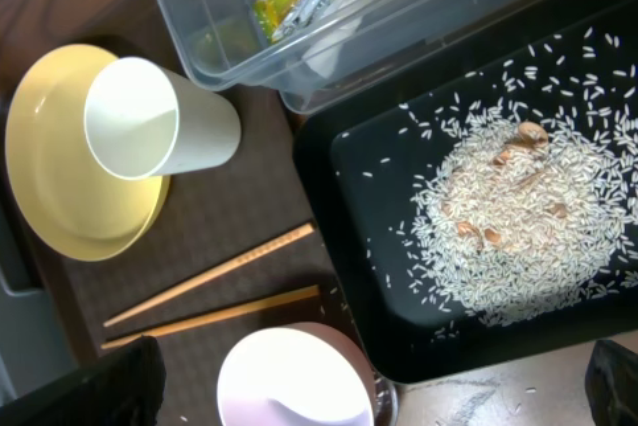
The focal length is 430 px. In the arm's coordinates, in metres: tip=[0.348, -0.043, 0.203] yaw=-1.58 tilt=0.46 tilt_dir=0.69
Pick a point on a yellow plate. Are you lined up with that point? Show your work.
Yellow plate: pixel (90, 212)
Spot straight below the gripper: (463, 246)
Error right in the image ≈ -0.337 m
Error up in the image ≈ 0.014 m
Image right, in the arm's axes = (cos(yaw), sin(yaw)) = (cos(-1.58), sin(-1.58)) = (-0.009, -1.000)
Image up, in the arm's axes = (-sin(yaw), cos(yaw)) = (1.000, -0.009)
Move = error right * image right + error up * image up = -0.337 * (-0.009, -1.000) + 0.014 * (1.000, -0.009) = (0.017, 0.337) m
Goal = tip + move = (0.348, -0.043) + (0.017, 0.337) = (0.365, 0.294) m
Distance to move = sqrt(0.017^2 + 0.337^2) = 0.337 m
Lined up (within 0.02 m)? 0.337 >= 0.02, so no
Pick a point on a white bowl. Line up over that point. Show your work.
White bowl: pixel (296, 377)
Spot straight below the gripper: (463, 246)
Error right in the image ≈ -0.127 m
Error up in the image ≈ -0.111 m
Image right, in the arm's axes = (cos(yaw), sin(yaw)) = (cos(-1.58), sin(-1.58)) = (-0.009, -1.000)
Image up, in the arm's axes = (-sin(yaw), cos(yaw)) = (1.000, -0.009)
Move = error right * image right + error up * image up = -0.127 * (-0.009, -1.000) + (-0.111) * (1.000, -0.009) = (-0.110, 0.128) m
Goal = tip + move = (0.348, -0.043) + (-0.110, 0.128) = (0.238, 0.085) m
Distance to move = sqrt((-0.110)^2 + 0.128^2) = 0.169 m
Lined up already (within 0.02 m)? 0.169 >= 0.02, so no
